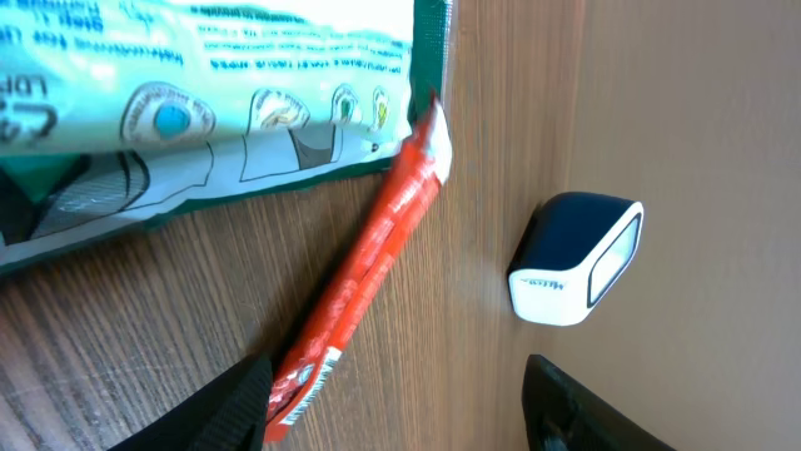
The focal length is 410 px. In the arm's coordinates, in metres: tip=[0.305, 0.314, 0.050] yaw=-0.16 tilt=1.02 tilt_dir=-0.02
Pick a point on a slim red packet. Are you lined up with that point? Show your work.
Slim red packet: at (421, 164)
Going straight down, the gripper lands at: (234, 306)
Offset right in the image: about 0.086 m
Offset up in the image: about 0.034 m
Image right, in the arm's axes = (cos(yaw), sin(yaw)) = (cos(-0.16), sin(-0.16)) = (0.987, -0.159)
Image up, in the arm's axes = (-sin(yaw), cos(yaw)) = (0.159, 0.987)
Move = offset right * image right + offset up * image up = 0.086 * (0.987, -0.159) + 0.034 * (0.159, 0.987) = (0.090, 0.020) m
Target = tip + move = (0.305, 0.314) + (0.090, 0.020) = (0.395, 0.334) m
Length of the move = sqrt(0.090^2 + 0.020^2) = 0.092 m
Lined up (within 0.02 m)? 0.092 >= 0.02, so no
